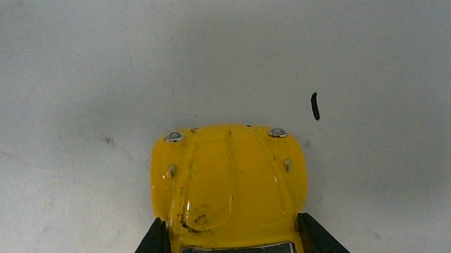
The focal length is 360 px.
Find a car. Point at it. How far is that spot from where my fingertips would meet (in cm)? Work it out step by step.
Where the fingertips would meet: at (215, 227), depth ≈ 10.0 cm
Car: at (228, 183), depth ≈ 9.1 cm
Ahead = object depth − fingertip depth = 9.1 − 10.0 = -0.9 cm
Right of the fingertips ≈ 0.2 cm
Down from the fingertips ≈ -1.3 cm
Straight-line distance = √(ahead² + right² + down²) = √((-0.9)² + 0.2² + (-1.3)²) = 1.6 cm
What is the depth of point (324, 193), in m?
0.117
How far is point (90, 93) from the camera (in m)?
0.113
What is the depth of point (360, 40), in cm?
11.8
